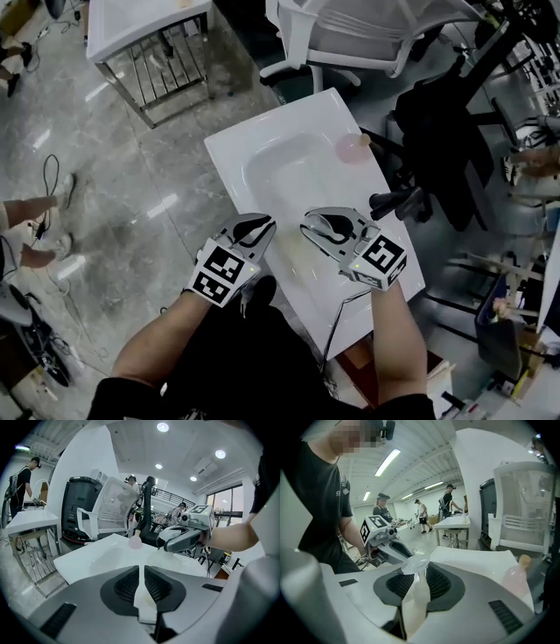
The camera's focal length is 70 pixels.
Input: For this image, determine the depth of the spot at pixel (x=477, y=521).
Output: 1.1 metres
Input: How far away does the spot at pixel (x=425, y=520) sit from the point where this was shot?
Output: 3.4 metres
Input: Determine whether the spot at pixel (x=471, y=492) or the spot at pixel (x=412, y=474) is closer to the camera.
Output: the spot at pixel (x=471, y=492)
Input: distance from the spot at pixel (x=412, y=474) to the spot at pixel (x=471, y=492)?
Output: 2.8 metres
